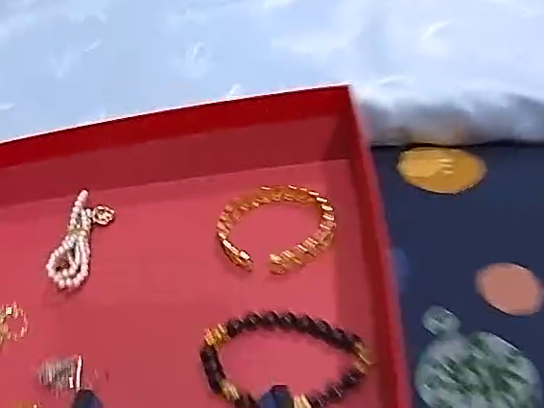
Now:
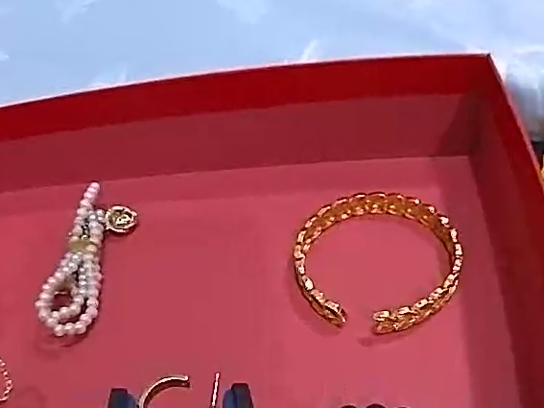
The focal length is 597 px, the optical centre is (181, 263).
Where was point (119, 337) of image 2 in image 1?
[102, 289]
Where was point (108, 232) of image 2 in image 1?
[94, 224]
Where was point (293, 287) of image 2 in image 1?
[219, 249]
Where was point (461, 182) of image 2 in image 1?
[340, 176]
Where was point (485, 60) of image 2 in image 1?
[346, 90]
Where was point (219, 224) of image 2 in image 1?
[171, 214]
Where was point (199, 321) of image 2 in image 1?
[156, 274]
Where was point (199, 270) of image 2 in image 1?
[156, 244]
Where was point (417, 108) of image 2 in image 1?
[305, 127]
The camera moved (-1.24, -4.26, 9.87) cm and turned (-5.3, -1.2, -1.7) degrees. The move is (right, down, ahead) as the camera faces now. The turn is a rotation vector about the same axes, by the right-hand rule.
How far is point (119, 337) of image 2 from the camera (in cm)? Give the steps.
Match in image 1: (102, 289)
Lens distortion: small
With the camera's turn undone = (102, 289) rotated by (5.3, 1.2, 1.7) degrees = (115, 232)
Parallax in y = 232 - 337 = -105 px
Pixels from centre = 232 - 263 = -31 px
Depth = (focal length · move down - pixels from centre · move ahead) / parallax = (597 · (-4.26) - (-31) · 9.87) / (-105) = (-2543.22 - (-305.97)) / (-105) = -2237.25 / (-105) = 21.3 cm
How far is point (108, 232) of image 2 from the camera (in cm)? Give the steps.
Match in image 1: (94, 224)
Lens distortion: small
With the camera's turn undone = (94, 224) rotated by (5.3, 1.2, 1.7) degrees = (108, 166)
Parallax in y = 166 - 232 = -66 px
Pixels from centre = 166 - 263 = -97 px
Depth = (focal length · move down - pixels from centre · move ahead) / parallax = (597 · (-4.26) - (-97) · 9.87) / (-66) = (-2543.22 - (-957.39)) / (-66) = -1585.83 / (-66) = 24.0 cm
